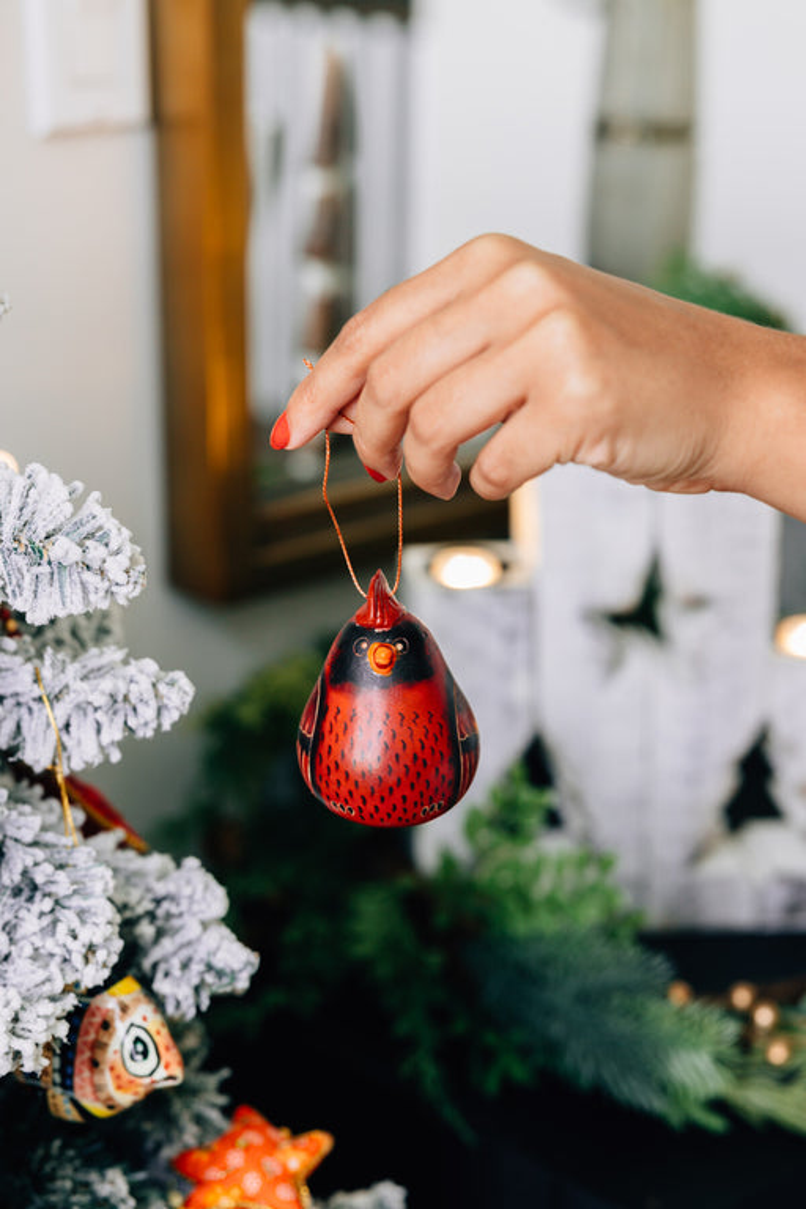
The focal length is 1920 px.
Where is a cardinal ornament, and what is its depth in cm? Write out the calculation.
Position in the image: (386, 720)
Endpoints: (377, 572), (395, 824)
Apparent size = √((395 − 377)² + (824 − 572)²) = 253 px
True size ≈ 8.3 cm
Depth = focal length × true size ÷ apparent size = 1920 × 8.3 ÷ 253 = 63.0 cm
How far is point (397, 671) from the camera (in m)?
0.626
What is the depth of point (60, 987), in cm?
57.7
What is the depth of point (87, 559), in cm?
55.8
